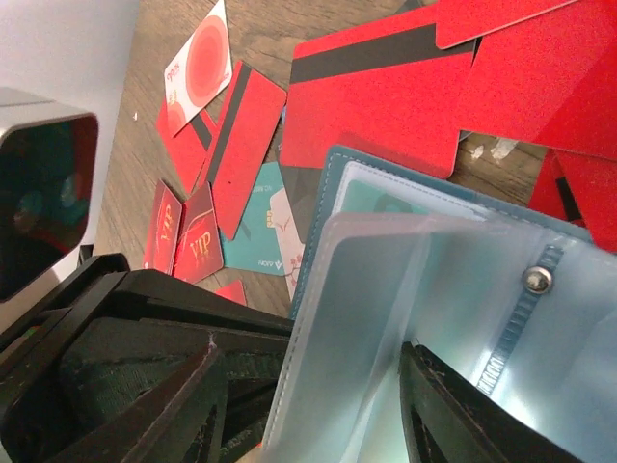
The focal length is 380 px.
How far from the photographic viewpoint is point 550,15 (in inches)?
3.62

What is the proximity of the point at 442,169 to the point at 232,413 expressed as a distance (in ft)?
0.350

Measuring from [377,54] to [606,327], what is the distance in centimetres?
10.7

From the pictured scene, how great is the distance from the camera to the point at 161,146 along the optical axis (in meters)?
0.289

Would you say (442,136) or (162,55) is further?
(162,55)

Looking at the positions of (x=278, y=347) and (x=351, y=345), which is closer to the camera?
(x=351, y=345)

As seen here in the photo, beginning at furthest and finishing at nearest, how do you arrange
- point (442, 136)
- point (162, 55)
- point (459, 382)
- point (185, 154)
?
point (162, 55), point (185, 154), point (442, 136), point (459, 382)

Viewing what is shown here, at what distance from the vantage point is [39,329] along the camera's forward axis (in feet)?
0.356

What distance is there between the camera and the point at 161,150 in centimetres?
28.9

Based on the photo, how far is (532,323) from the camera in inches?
3.71

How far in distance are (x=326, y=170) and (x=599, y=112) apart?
0.084m

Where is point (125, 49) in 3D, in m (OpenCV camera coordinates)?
(-0.192, -0.193, 0.395)

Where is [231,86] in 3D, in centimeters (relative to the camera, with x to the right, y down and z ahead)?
(-4.2, -8.1, 21.0)

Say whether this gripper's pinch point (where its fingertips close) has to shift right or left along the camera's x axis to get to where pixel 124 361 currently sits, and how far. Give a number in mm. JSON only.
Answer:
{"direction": "left", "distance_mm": 49}

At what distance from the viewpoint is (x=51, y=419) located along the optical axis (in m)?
0.091

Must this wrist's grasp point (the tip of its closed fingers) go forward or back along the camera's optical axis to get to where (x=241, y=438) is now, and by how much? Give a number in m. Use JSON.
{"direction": "forward", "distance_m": 0.025}

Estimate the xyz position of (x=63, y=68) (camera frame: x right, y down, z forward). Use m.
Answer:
(-0.248, -0.166, 0.379)

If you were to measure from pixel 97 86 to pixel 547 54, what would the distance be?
43.8 centimetres

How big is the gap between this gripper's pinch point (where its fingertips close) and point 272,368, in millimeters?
24

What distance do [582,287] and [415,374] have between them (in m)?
0.044

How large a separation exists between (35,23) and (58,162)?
1.182 feet

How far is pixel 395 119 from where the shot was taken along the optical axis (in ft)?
0.418

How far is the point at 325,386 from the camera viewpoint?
78 mm

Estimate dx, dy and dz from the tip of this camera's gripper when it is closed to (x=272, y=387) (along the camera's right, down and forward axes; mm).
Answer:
(-14, 20, 36)

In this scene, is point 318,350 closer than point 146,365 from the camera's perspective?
Yes

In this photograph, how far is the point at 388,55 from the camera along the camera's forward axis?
0.130 metres

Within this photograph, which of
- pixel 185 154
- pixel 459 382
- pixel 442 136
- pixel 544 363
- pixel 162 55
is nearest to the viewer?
pixel 459 382
